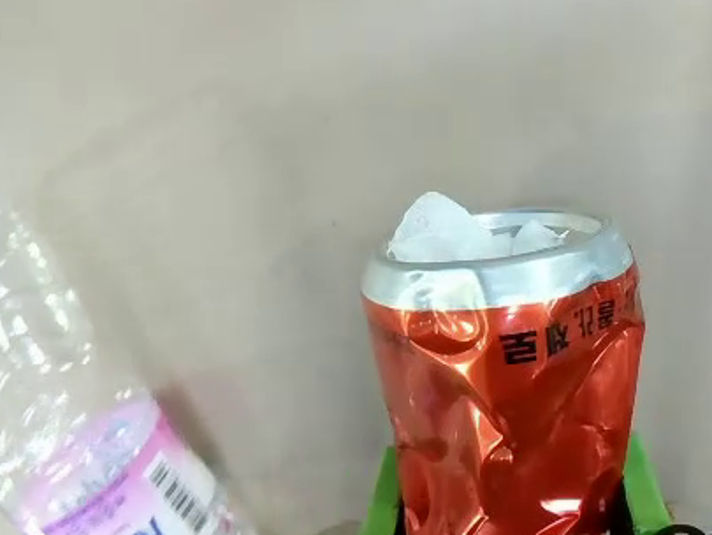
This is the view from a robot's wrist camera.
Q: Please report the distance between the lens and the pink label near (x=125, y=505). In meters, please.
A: Roughly 0.143 m.
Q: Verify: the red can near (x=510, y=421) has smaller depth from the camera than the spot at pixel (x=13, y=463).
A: Yes.
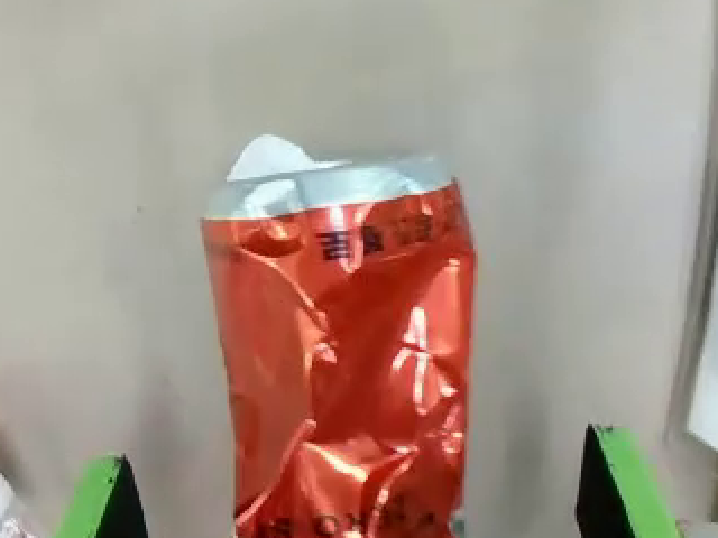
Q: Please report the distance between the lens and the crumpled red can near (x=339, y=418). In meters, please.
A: Roughly 0.148 m.
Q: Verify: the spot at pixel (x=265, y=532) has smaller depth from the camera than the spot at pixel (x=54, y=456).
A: Yes.
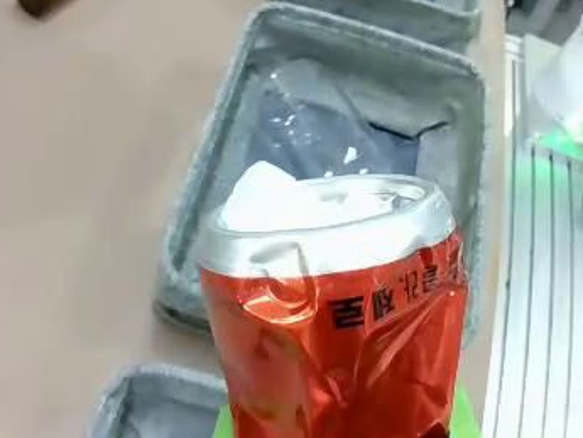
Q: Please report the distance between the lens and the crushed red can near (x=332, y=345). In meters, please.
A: Roughly 0.102 m.
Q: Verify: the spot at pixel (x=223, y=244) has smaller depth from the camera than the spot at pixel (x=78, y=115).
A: Yes.
